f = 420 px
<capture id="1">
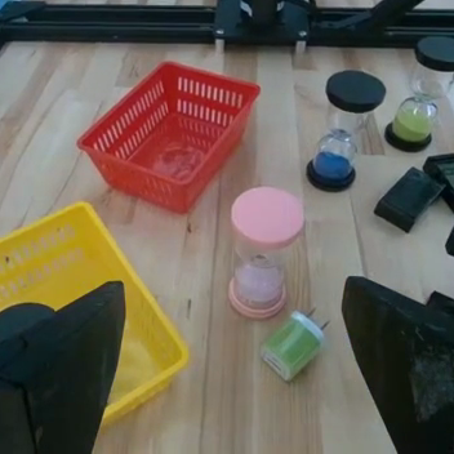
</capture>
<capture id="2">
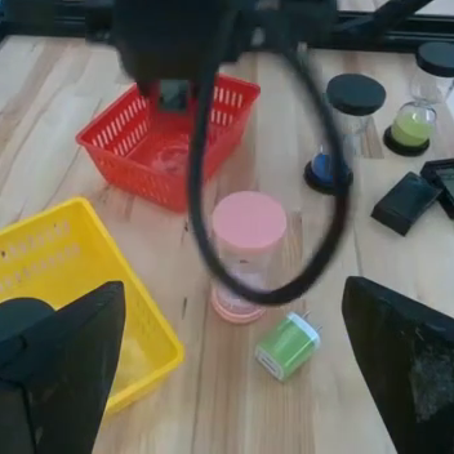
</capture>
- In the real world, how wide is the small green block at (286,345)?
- about 2.9 cm
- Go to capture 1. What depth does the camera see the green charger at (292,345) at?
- about 27.5 cm
